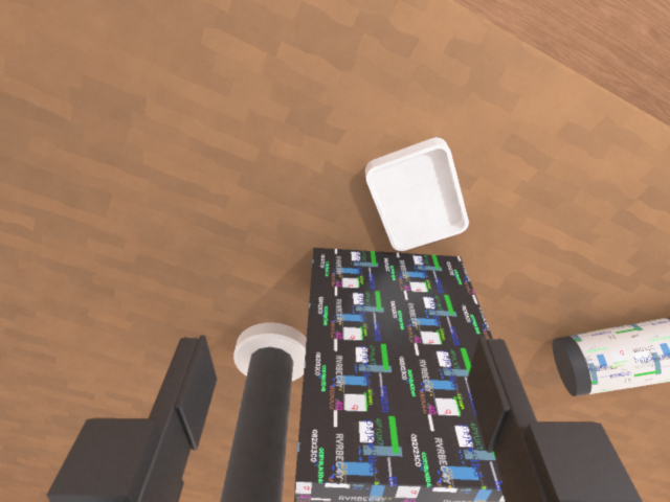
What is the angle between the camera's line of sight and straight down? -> 36 deg
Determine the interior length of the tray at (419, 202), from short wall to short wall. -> 87 mm
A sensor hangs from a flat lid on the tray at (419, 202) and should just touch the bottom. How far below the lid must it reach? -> 13 mm
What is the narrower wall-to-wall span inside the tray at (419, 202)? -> 68 mm
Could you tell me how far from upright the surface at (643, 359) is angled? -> 46 deg
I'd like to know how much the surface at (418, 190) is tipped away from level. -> 0 deg
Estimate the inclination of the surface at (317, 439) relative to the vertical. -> 0 deg
